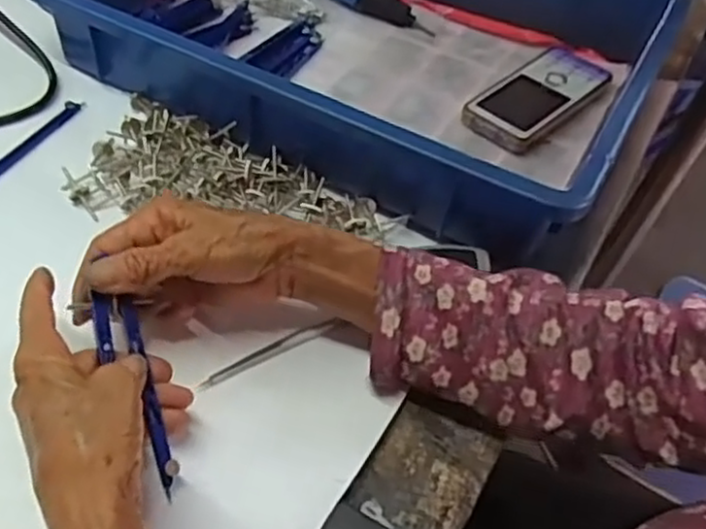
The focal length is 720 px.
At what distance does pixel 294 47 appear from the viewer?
60.6cm

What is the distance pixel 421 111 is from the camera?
0.569 m

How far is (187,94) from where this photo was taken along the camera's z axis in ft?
1.676

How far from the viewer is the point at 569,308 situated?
37.8cm

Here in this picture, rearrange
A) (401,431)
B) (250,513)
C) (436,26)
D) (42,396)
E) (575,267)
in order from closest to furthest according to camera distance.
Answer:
(42,396), (250,513), (401,431), (575,267), (436,26)

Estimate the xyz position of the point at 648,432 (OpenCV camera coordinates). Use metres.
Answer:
(0.137, 0.079, 0.378)

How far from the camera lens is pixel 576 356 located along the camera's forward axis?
0.371 m

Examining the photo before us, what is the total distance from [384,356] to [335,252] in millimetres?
59

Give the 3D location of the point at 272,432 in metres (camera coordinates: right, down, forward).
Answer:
(-0.044, 0.088, 0.378)

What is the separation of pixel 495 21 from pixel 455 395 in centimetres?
39.1

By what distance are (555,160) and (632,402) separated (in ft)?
0.722

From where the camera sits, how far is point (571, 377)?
0.374 metres

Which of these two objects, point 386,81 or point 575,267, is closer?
point 575,267

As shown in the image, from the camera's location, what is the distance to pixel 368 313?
15.51 inches

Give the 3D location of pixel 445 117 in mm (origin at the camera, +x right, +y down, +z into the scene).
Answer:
(67, -114, 568)

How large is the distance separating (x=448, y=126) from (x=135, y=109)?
0.795 ft

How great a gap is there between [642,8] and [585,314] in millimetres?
372

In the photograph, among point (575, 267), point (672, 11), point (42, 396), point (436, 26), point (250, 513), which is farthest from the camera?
point (436, 26)

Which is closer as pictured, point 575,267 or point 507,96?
point 575,267

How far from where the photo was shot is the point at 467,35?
2.143 feet

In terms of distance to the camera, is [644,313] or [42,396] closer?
[42,396]

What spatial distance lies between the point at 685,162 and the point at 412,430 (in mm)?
663

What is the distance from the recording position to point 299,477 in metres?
0.365
